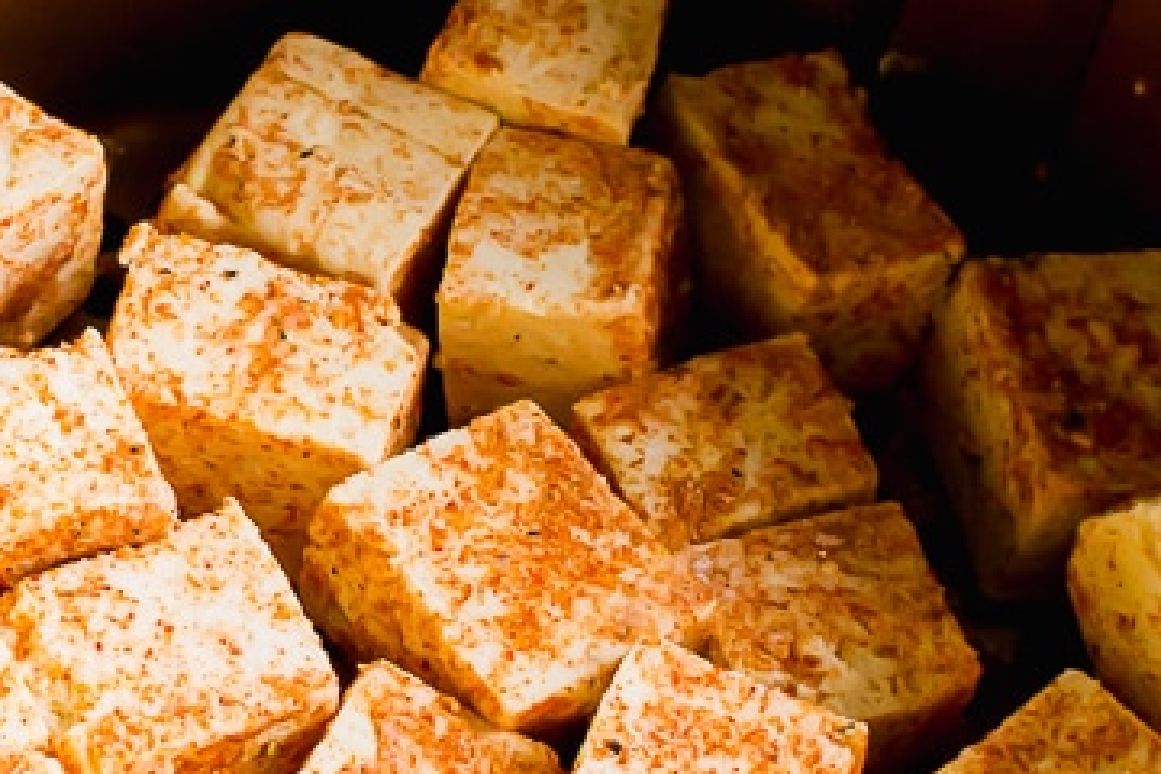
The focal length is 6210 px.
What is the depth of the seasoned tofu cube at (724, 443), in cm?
52.7
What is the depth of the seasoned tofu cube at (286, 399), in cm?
52.7
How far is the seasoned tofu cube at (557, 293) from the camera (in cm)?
53.3
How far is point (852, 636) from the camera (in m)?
0.517
